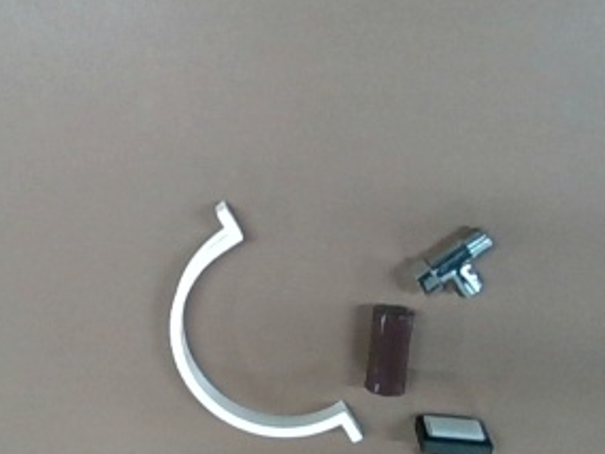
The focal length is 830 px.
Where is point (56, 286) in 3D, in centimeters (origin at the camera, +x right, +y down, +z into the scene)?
(-18.4, 4.4, 59.9)

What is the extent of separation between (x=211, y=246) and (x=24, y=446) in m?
0.22

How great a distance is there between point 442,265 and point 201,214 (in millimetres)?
174

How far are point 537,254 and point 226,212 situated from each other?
22.6 centimetres

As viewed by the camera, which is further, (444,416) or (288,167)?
(444,416)

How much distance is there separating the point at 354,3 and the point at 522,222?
0.643 feet

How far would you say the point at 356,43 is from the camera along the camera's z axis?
0.58 m

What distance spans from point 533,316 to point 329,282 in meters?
0.15

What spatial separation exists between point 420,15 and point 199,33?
0.500ft

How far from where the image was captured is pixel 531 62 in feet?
1.94

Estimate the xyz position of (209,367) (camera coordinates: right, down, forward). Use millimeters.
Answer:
(-71, 106, 619)

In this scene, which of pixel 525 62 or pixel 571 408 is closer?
pixel 525 62

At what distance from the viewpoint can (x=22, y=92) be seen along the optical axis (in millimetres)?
571

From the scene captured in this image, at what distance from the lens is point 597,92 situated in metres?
0.60

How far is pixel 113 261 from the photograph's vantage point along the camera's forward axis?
23.55 inches

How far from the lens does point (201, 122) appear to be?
0.58 m

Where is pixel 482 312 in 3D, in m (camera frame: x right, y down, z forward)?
(0.129, 0.062, 0.622)

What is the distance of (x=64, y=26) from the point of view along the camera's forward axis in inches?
22.24

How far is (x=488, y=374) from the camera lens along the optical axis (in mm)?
631

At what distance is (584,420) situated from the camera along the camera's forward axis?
0.64m
